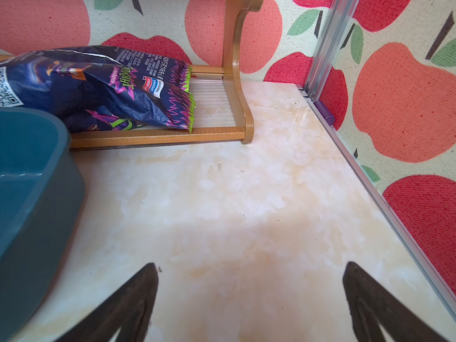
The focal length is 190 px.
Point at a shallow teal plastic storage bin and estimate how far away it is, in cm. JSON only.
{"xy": [28, 178], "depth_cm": 18.2}
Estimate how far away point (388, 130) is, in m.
0.322
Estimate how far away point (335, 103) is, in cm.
42.7
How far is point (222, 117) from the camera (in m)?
0.298
